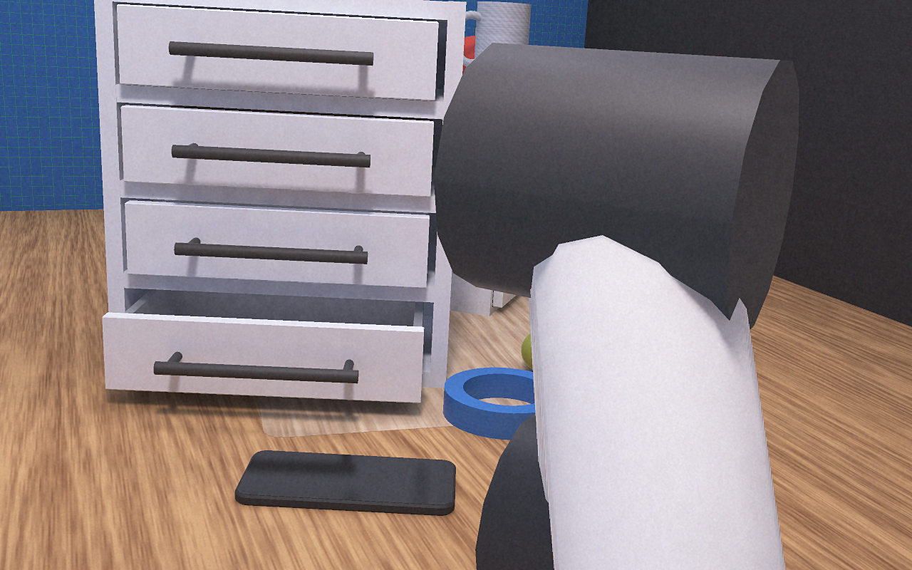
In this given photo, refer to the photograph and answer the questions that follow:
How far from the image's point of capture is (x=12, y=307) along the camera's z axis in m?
1.057

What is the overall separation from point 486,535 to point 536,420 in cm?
5.5

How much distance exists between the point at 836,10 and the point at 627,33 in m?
0.518

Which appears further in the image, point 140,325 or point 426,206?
point 426,206

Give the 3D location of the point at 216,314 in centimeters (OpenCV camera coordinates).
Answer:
(-25.0, 3.1, 97.5)

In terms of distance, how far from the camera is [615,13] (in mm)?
1765

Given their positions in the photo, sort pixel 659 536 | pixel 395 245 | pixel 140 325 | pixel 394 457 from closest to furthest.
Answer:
pixel 659 536, pixel 394 457, pixel 140 325, pixel 395 245

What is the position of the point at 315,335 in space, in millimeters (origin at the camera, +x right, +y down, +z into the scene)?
(-119, 43, 788)

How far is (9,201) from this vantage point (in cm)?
155.2

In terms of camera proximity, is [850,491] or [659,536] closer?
[659,536]

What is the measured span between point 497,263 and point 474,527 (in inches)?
14.60

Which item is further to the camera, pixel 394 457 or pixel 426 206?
pixel 426 206

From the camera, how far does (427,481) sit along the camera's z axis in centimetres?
68.5

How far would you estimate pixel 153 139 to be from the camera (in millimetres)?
811

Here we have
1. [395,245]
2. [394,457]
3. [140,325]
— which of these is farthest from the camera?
[395,245]

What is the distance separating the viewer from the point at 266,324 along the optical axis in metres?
0.785

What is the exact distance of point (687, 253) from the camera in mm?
272

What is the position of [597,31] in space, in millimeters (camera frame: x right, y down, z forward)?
(277, -496, 1827)

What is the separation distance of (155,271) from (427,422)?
11.08 inches

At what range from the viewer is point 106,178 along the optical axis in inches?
32.69

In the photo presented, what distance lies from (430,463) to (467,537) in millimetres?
96

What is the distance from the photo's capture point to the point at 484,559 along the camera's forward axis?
39.0 cm

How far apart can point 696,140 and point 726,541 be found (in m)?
0.113
